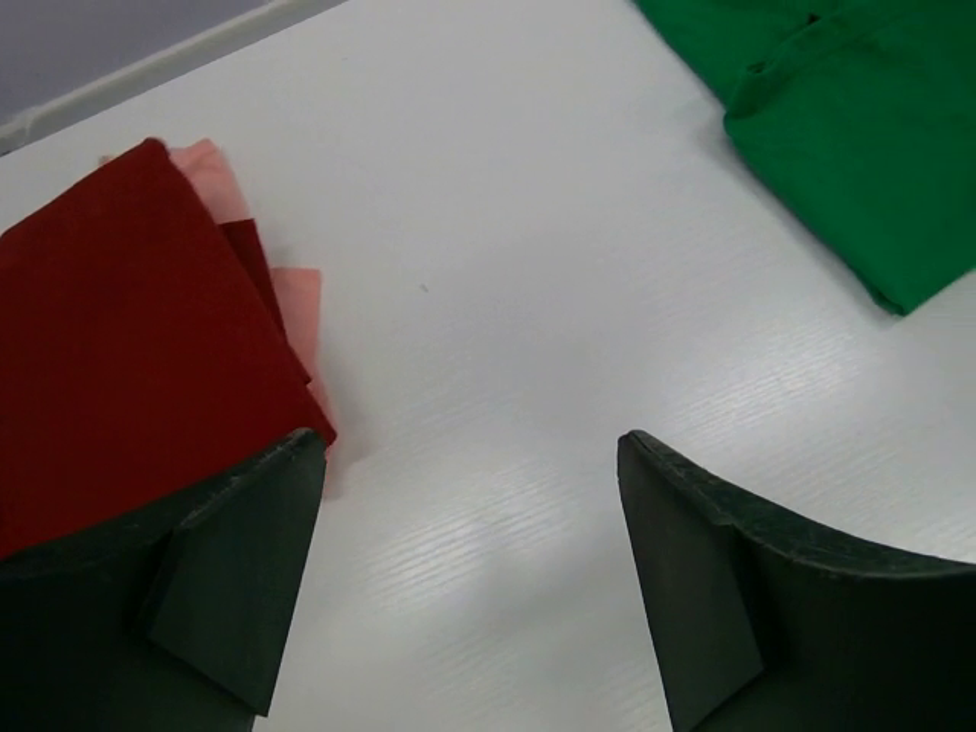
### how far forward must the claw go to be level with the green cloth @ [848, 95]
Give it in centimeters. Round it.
29 centimeters.

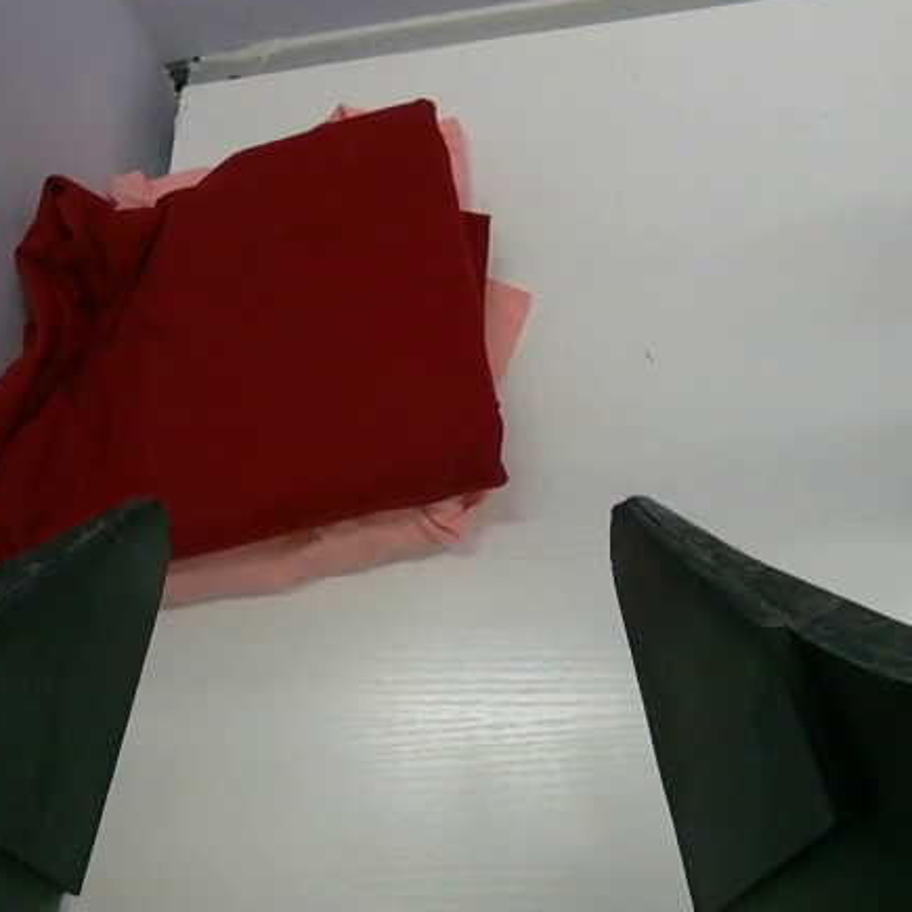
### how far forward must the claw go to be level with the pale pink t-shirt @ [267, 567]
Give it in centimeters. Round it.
11 centimeters.

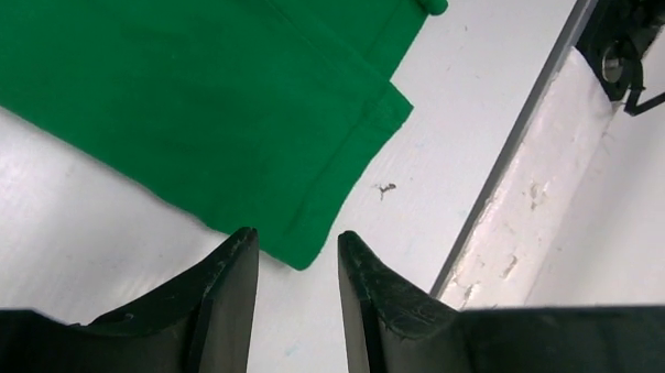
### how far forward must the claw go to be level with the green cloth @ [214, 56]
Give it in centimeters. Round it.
8 centimeters.

